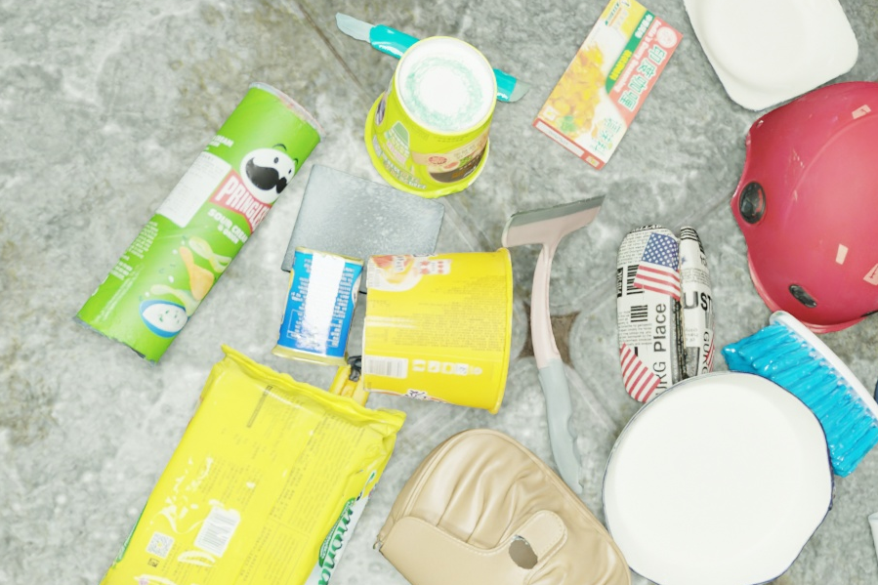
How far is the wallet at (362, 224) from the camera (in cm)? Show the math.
Edges: (296, 217), (443, 217)
Physical span across the view: about 12.6 cm
Span in the image = 443 - 296 = 147 px
Focal length: about 900 px
Distance = focal length * physical span / span in the image = 900 * 12.6 / 147 = 77.1 cm
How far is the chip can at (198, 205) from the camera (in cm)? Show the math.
Edges: (297, 102), (115, 340)
Physical span across the view: about 23.9 cm
Span in the image = sqrt((297 - 115)^2 + (340 - 102)^2) = 300 px
Distance = focal length * physical span / span in the image = 900 * 23.9 / 300 = 71.7 cm
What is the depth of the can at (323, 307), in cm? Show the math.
Edges: (329, 253), (309, 362)
Physical span across the view: about 8.7 cm
Span in the image = sqrt((329 - 309)^2 + (362 - 253)^2) = 111 px
Distance = focal length * physical span / span in the image = 900 * 8.7 / 111 = 70.5 cm
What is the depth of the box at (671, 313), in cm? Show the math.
Edges: (640, 227), (648, 401)
Physical span across the view: about 15.9 cm
Span in the image = sqrt((648 - 640)^2 + (401 - 227)^2) = 174 px
Distance = focal length * physical span / span in the image = 900 * 15.9 / 174 = 82.2 cm
